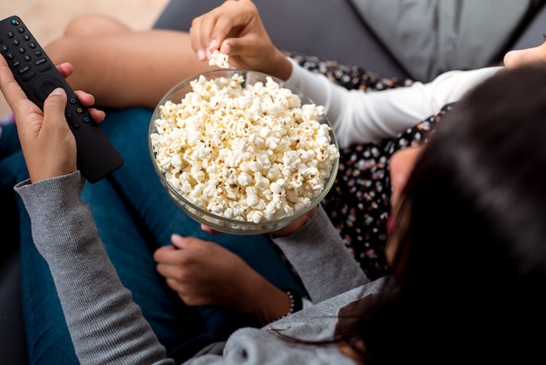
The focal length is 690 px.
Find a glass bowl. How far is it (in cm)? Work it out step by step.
Pixel: (204, 210)
Opposite edges: (166, 93), (293, 221)
Size in the image = √((293 − 166)² + (221 − 93)²) = 180 px
Actual size ≈ 22.0 cm
Depth = focal length × actual size ÷ size in the image = 690 × 22.0 ÷ 180 = 84.3 cm
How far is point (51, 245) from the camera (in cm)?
85.7
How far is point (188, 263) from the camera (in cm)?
99.7
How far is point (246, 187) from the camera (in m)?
0.823
